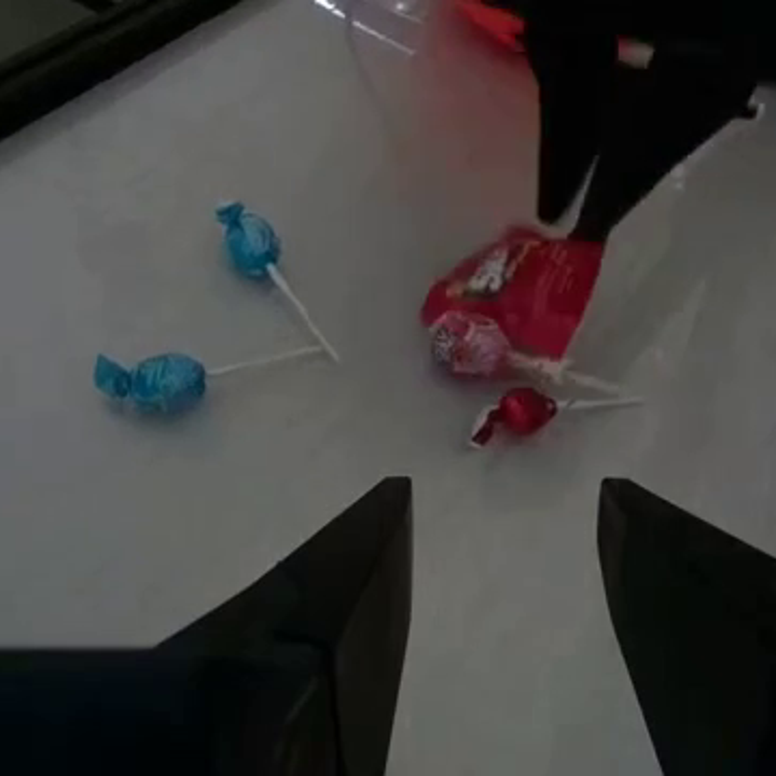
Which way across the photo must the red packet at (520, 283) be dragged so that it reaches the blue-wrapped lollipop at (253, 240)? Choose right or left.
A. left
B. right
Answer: A.
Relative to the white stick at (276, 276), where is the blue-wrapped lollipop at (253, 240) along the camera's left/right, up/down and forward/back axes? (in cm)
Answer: left 0.8 cm, up 1.4 cm, back 0.9 cm
